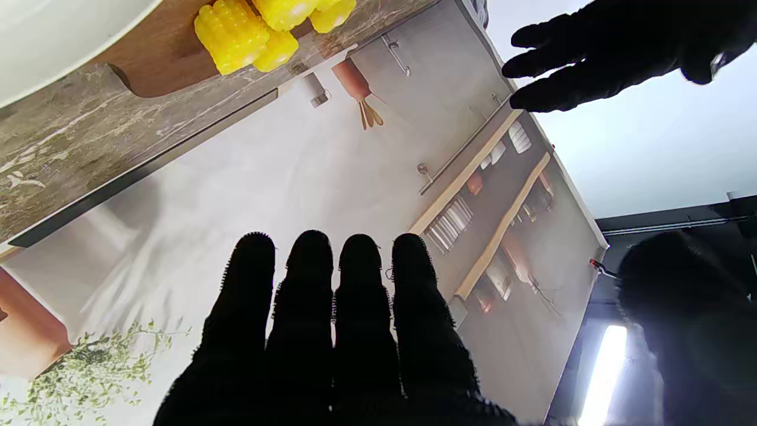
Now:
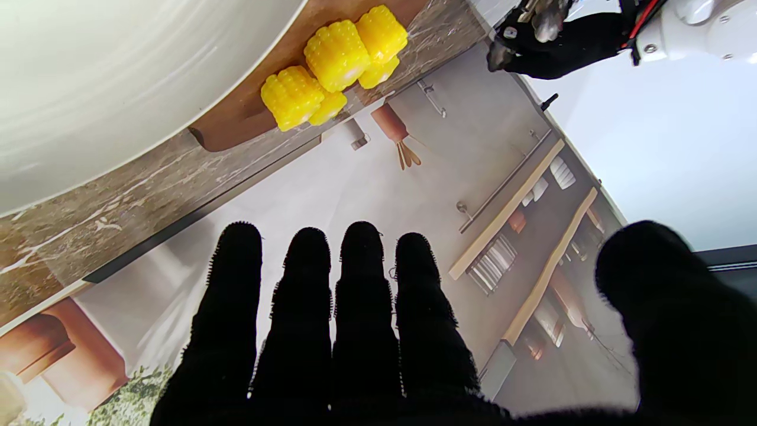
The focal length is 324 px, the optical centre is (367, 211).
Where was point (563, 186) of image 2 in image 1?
[519, 150]
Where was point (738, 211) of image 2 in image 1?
[670, 177]
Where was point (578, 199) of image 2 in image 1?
[532, 163]
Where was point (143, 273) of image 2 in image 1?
[80, 235]
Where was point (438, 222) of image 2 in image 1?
[399, 184]
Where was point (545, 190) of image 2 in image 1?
[502, 153]
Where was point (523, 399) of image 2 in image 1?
[473, 348]
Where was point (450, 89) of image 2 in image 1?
[414, 46]
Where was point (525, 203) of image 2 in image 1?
[483, 166]
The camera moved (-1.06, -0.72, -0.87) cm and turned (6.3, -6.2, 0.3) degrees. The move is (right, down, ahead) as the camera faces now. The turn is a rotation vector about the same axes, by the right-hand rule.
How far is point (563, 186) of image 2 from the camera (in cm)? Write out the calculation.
In image 1: (519, 150)
Lens distortion: small
Without the rotation = (519, 150) rotated by (-6.3, 6.2, -0.3) degrees = (561, 183)
Shift in y = 183 - 186 = -3 px, too small to triangulate
Estimated depth ~ 114.7 cm
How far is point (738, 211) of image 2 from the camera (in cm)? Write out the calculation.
In image 1: (670, 177)
Lens distortion: too large to triangulate
Estimated depth ~ 112.9 cm
